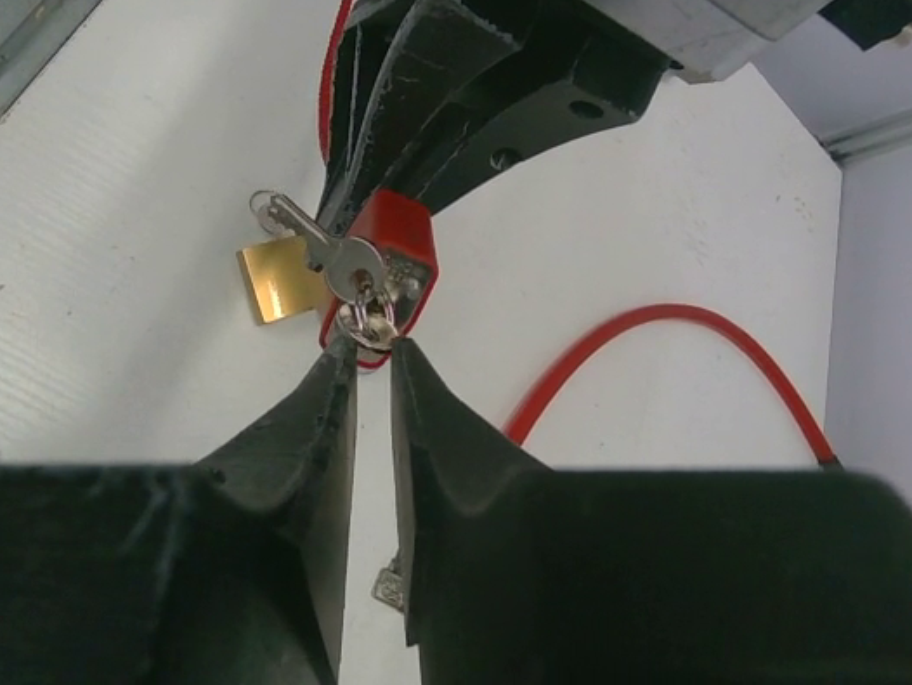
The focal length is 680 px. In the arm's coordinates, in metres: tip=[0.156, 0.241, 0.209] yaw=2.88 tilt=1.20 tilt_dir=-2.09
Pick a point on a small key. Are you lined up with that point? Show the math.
Small key: at (352, 267)
Going straight down, the gripper lands at: (146, 399)
Gap right in the picture ≈ -0.006 m, after correcting for the viewing angle (in raw pixels, the point is right of the landing spot)
Gap up in the picture ≈ 0.018 m
Picture right, in the arm's axes = (cos(yaw), sin(yaw)) = (cos(2.88), sin(2.88)) = (-0.966, 0.259)
Picture up, in the arm's axes = (-sin(yaw), cos(yaw)) = (-0.259, -0.966)
Move = gap right · picture right + gap up · picture up = -0.006 · (-0.966, 0.259) + 0.018 · (-0.259, -0.966) = (0.001, -0.019) m
New position = tip + move = (0.156, 0.241) + (0.001, -0.019) = (0.157, 0.222) m
Distance to move = √(0.001² + (-0.019)²) = 0.019 m
Lined up (within 0.02 m)? 0.019 < 0.02, so yes
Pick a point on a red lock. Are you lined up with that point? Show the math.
Red lock: at (390, 221)
Going straight down, the gripper lands at: (146, 399)
Gap right in the picture ≈ 0.005 m
Gap up in the picture ≈ 0.032 m
Picture right, in the arm's axes = (cos(yaw), sin(yaw)) = (cos(2.88), sin(2.88)) = (-0.966, 0.259)
Picture up, in the arm's axes = (-sin(yaw), cos(yaw)) = (-0.259, -0.966)
Move = gap right · picture right + gap up · picture up = 0.005 · (-0.966, 0.259) + 0.032 · (-0.259, -0.966) = (-0.013, -0.030) m
New position = tip + move = (0.156, 0.241) + (-0.013, -0.030) = (0.143, 0.211) m
Distance to move = √((-0.013)² + (-0.030)²) = 0.033 m
Lined up (within 0.02 m)? 0.033 ≥ 0.02, so no
